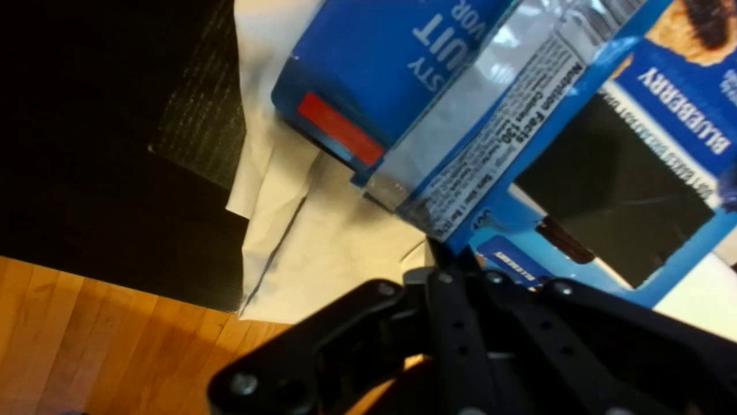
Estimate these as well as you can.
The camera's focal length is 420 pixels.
**Compute the depth of the point at (346, 252) in camera coordinates. Use millimetres. A rough figure will do.**
231 mm.

**I want to know how far the point at (447, 381) is from the camera. Use millimetres. A rough figure will do.**
78 mm.

**Please report the distance between the lens and the wrapped bar at (509, 129). Use millimetres. A rough figure will do.**
154 mm.

**Which is closer: the point at (710, 369), the point at (458, 289)?**
The point at (710, 369).

**I want to know how far the point at (613, 306) is from the camera. Use millimetres. A rough figure will do.**
112 mm.

**How long would a straight line from the point at (154, 230) to the wrapped bar at (509, 129) be (millimetres)? A rough figure will do.**
563 mm.

**How far is the point at (154, 230) from me, looking through this camera (millimetres)? A rough figure will do.**
588 mm.

**Give an estimate of the distance between the point at (613, 306) and the point at (447, 381). Use millimetres. A rough figure will do.**
61 mm.

